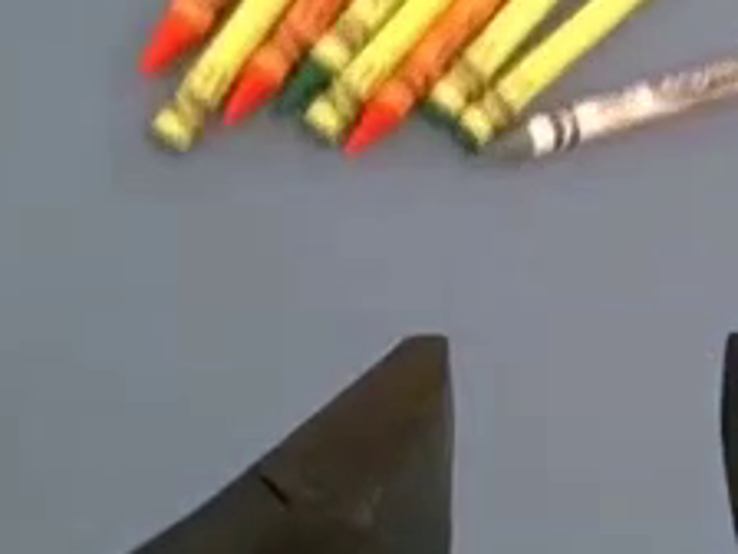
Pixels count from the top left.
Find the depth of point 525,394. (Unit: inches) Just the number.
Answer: 9.8
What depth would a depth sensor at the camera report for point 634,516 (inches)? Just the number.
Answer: 9.9
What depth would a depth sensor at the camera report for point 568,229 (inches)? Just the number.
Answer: 9.8
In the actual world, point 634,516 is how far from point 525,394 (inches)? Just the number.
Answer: 1.6
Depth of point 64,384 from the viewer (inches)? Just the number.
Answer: 9.2
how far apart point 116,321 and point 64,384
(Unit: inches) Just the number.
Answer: 0.7
